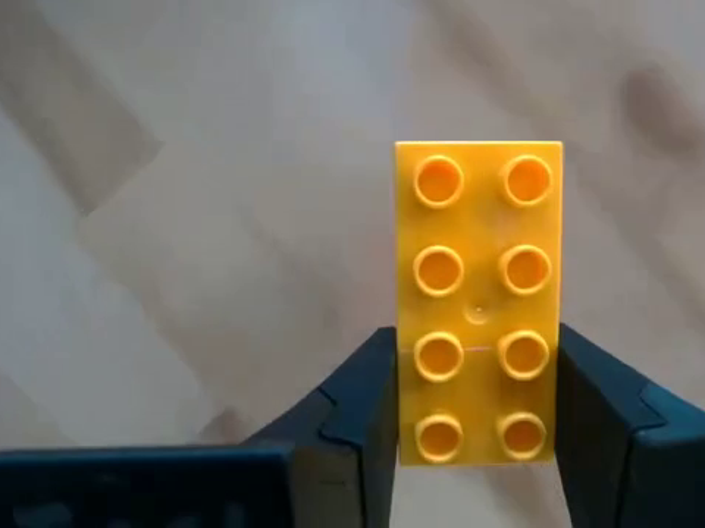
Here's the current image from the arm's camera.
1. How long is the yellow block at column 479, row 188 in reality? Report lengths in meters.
My estimate is 0.060 m.
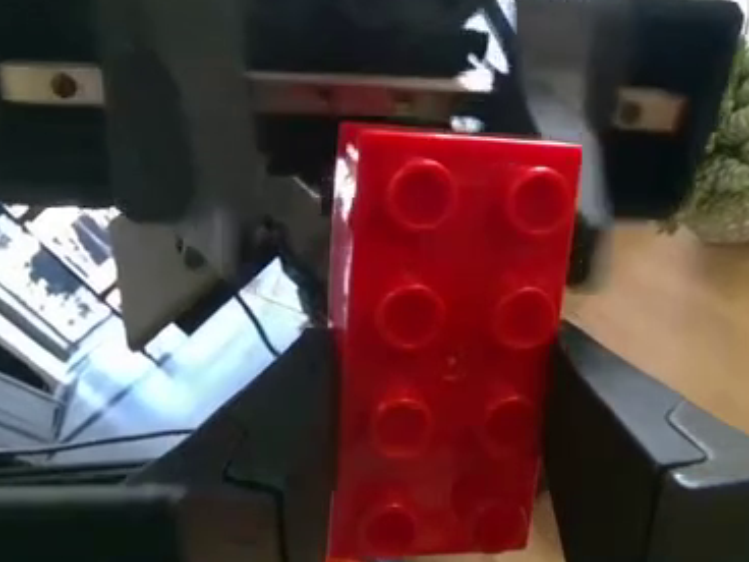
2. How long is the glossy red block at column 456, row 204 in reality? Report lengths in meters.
My estimate is 0.060 m.
